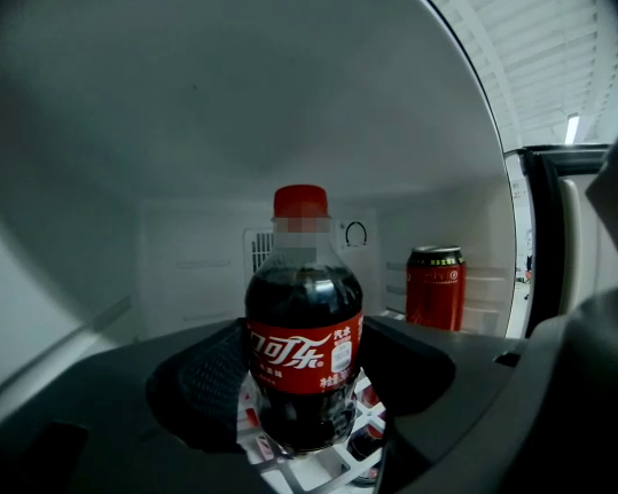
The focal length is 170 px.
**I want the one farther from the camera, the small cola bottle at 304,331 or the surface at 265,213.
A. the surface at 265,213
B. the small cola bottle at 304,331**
A

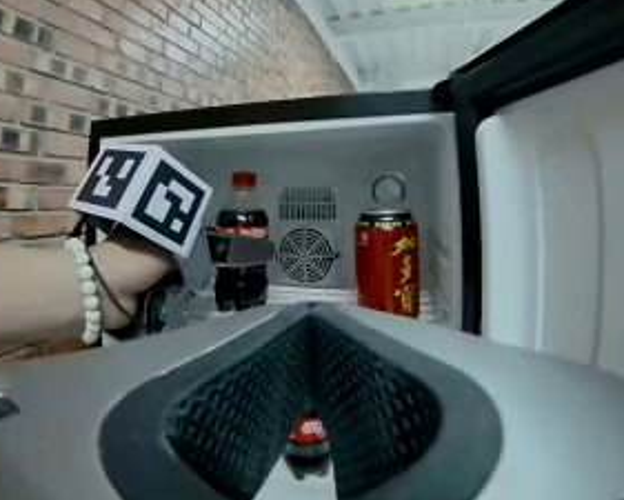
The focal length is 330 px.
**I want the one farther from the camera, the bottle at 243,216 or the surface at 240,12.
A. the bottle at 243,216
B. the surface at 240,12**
B

